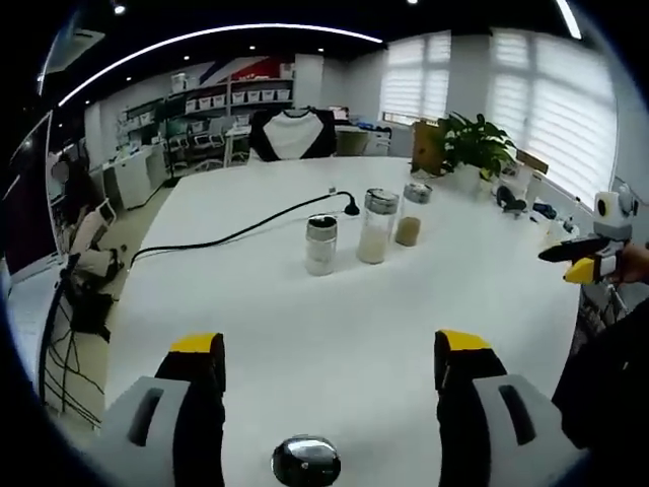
If I add a logo on one half, which half makes it overlap the potted plant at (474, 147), left or right? -> right
After turning this image a quarter turn counterclockwise, is the small seasoning bottle at (320, 225) above or below the potted plant? -> below
Suppose the lens is sharp at the distance of the potted plant. Is the small seasoning bottle at (320, 225) blurry from being in front of the focus or behind the focus? -> in front of the focus
If a ripple spread out evenly in all directions from the camera, which object would it pass second, the small seasoning bottle at (320, 225) or the potted plant? -> the potted plant
